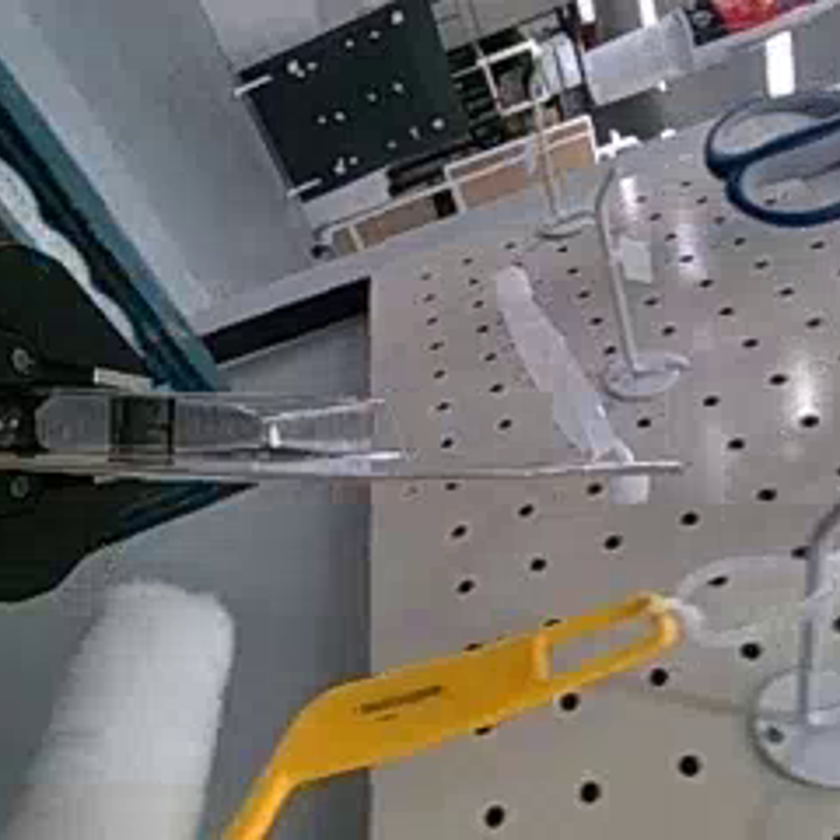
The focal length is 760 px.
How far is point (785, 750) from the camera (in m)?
0.205
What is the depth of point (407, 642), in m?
0.278
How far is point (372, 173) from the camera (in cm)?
445.7
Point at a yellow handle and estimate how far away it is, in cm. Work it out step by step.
Position in the image: (414, 719)
Opposite edges: (254, 783), (665, 595)
Size in the image = sqrt((665 - 254)^2 + (783 - 595)^2) = 452 px
Real size: about 10.3 cm
Distance = focal length * real size / size in the image = 760 * 10.3 / 452 = 17.3 cm
